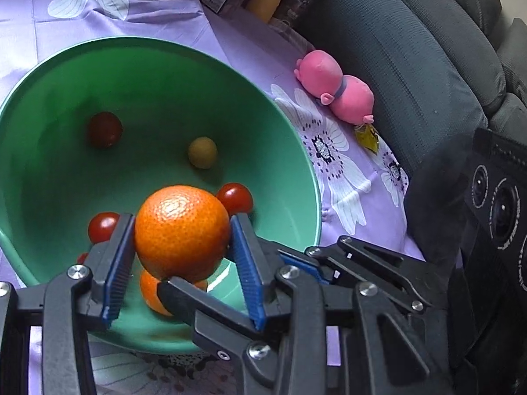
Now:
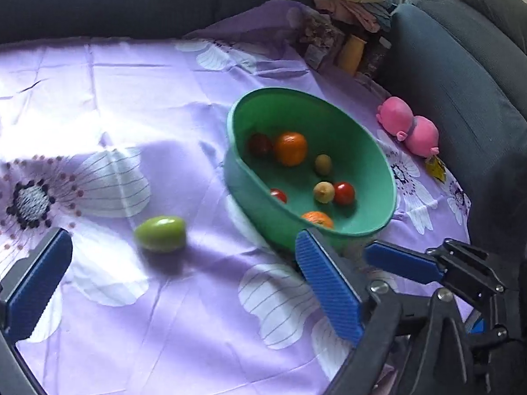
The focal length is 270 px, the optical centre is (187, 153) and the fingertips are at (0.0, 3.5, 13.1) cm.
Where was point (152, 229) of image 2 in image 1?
out of view
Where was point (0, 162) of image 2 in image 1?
out of view
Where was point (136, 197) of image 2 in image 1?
out of view
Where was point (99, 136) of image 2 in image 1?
out of view
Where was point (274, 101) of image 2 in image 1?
[121, 57]
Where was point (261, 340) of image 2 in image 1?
out of view
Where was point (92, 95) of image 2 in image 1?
out of view
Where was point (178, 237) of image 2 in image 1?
out of view
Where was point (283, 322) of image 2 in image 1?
out of view
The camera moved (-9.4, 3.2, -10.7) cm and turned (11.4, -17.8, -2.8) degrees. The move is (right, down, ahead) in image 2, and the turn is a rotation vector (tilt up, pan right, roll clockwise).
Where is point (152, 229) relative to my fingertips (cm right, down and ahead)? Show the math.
Same point in image 1: out of view, so can't triangulate
Depth ≈ 21.5 cm
Right of the camera ≈ -2.9 cm
Down from the camera ≈ 6.3 cm
Offset = (right, down, depth) − fingertips = (-2.9, 6.3, 21.5) − (0.0, 3.5, 13.1) = (-2.9, 2.8, 8.4) cm
Between the fingers? no
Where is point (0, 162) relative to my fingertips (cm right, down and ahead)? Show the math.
Same point in image 1: out of view, so can't triangulate
Depth ≈ 22.0 cm
Right of the camera ≈ -18.5 cm
Down from the camera ≈ 0.9 cm
Offset = (right, down, depth) − fingertips = (-18.5, 0.9, 22.0) − (0.0, 3.5, 13.1) = (-18.5, -2.6, 8.9) cm
Between the fingers? no
